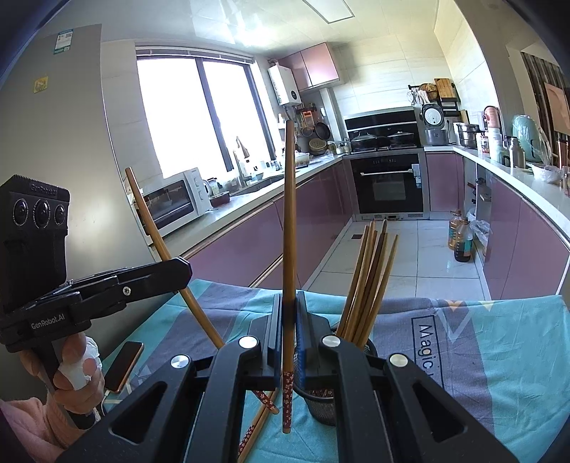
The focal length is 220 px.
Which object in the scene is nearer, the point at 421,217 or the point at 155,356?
the point at 155,356

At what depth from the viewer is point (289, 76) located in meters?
2.17

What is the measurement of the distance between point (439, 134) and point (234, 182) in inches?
84.43

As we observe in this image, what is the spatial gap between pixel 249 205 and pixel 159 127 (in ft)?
3.30

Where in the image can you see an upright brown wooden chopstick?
(289, 213)

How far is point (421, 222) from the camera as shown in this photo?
2096mm

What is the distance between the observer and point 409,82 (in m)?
1.80

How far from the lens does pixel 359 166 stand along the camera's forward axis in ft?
7.27

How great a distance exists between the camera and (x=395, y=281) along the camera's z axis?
4.753ft

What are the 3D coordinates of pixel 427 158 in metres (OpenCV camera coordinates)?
(1.444, -0.907, 1.772)

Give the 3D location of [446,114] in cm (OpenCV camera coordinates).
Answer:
(191.0, -159.0, 172.3)

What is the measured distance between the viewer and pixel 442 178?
1.78 m

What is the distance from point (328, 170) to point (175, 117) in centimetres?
146.9

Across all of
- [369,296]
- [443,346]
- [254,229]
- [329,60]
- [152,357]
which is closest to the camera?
[369,296]

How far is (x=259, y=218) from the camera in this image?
1.15 meters

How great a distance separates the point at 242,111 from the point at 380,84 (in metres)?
1.77

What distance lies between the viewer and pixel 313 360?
7.5 cm

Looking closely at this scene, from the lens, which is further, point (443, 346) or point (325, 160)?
point (325, 160)
